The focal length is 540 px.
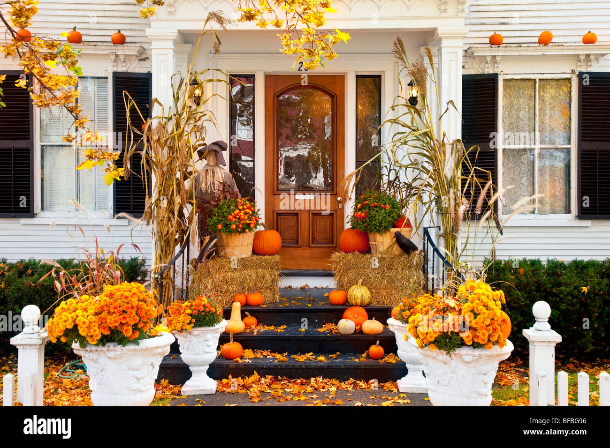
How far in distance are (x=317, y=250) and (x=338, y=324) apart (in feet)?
5.90

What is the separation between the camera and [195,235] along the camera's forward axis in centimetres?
521

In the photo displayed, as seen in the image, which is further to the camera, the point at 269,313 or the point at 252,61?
the point at 252,61

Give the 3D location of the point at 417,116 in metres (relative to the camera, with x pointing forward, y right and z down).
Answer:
(6.41, 1.34, -1.28)

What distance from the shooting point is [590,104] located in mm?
6344

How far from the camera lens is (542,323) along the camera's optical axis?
3453 millimetres

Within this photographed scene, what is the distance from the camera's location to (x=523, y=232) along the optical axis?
6.48 metres

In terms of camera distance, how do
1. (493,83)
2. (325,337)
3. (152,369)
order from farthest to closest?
(493,83), (325,337), (152,369)

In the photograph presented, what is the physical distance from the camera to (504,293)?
5.37 meters

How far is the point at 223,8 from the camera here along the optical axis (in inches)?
216

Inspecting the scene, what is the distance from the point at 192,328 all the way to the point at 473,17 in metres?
4.93

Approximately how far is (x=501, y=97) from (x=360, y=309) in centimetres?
324

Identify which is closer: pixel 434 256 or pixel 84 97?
pixel 434 256

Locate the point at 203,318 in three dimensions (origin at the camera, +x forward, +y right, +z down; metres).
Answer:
(4.26, -0.81, 0.75)

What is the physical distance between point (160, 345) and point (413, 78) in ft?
11.1

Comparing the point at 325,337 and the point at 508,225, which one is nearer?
the point at 325,337

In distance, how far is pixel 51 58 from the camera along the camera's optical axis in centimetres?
410

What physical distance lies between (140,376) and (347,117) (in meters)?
4.42

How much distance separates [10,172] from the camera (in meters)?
6.43

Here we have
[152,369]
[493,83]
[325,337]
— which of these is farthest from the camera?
[493,83]

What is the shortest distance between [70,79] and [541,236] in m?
5.37

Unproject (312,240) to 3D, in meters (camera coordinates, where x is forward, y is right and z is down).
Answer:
(6.77, 0.09, 0.20)

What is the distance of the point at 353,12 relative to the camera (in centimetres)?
546
